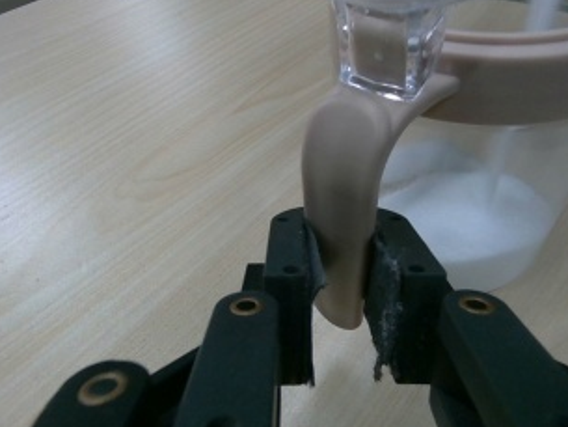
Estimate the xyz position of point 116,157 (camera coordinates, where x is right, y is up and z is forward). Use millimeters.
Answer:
(-92, 31, 227)

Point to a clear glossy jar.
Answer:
[505,185]

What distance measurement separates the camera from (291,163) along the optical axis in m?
0.204

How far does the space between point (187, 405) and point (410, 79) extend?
0.056m

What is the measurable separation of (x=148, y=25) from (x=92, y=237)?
9.37 inches

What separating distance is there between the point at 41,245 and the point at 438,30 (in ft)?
0.625

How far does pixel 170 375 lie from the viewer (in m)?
0.067

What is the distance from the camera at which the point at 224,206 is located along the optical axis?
0.622ft

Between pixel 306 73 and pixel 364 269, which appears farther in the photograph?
pixel 306 73

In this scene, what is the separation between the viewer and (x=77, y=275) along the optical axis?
17.4 centimetres

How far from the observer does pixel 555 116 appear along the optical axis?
0.266ft

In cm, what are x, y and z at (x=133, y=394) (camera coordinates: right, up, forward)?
(-2.0, -2.5, 5.6)

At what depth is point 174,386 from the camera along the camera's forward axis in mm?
67

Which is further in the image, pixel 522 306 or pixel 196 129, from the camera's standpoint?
pixel 196 129

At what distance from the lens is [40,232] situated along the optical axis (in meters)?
0.195

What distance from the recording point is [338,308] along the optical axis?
9.3 centimetres

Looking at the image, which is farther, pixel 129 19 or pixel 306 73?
pixel 129 19

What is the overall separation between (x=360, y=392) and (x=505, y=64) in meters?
0.101
